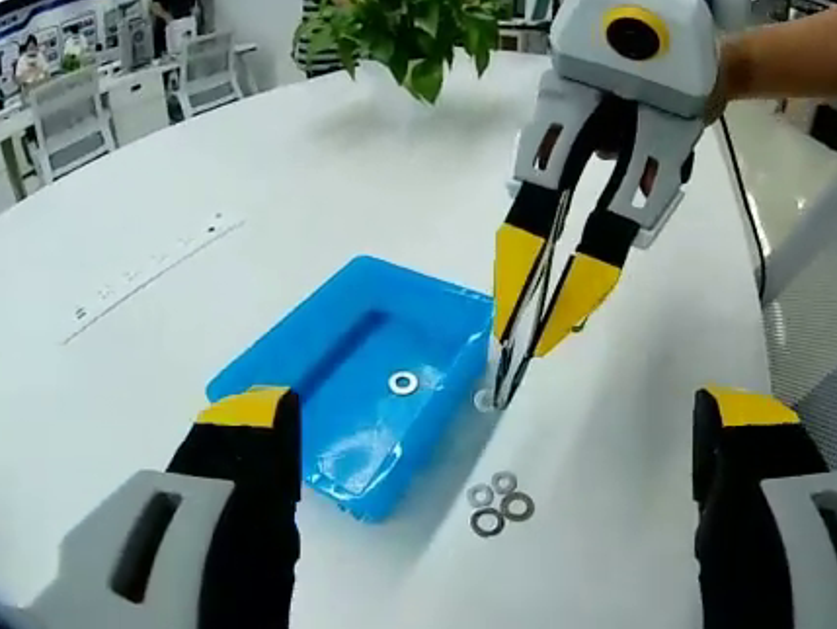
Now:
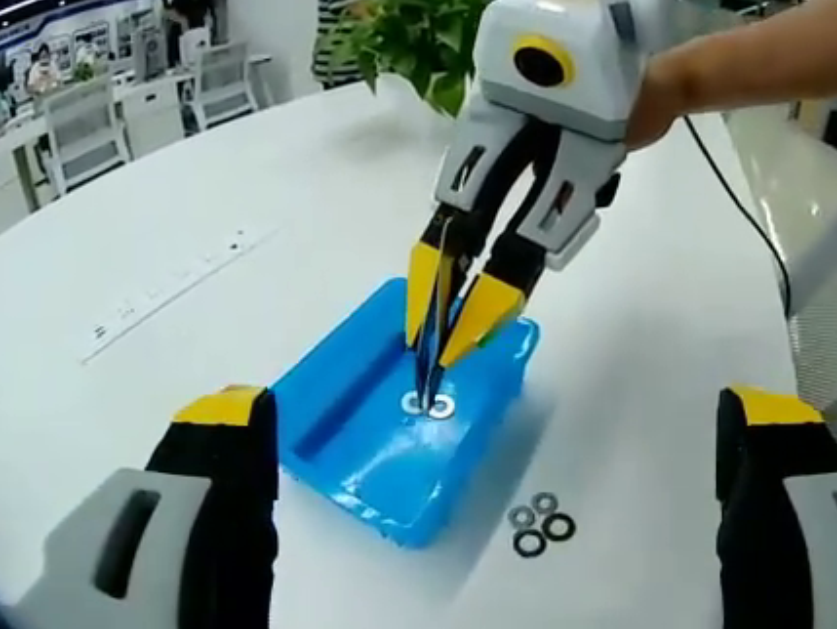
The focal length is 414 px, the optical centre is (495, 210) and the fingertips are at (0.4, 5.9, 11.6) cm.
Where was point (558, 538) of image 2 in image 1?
[517, 517]
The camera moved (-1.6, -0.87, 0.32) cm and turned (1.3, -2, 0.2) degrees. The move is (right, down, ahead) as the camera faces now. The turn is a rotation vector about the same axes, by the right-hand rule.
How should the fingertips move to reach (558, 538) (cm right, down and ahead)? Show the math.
Match in image 1: (517, 517)
Lens distortion: too large to triangulate
Estimated depth ≈ 17.7 cm
Right of the camera ≈ 3.6 cm
Down from the camera ≈ 18.5 cm
From the fingertips = (right, down, depth) - fingertips = (3.6, 18.5, 17.7) - (0.4, 5.9, 11.6) = (3.2, 12.6, 6.1) cm
Is that point where the fingertips would close? no
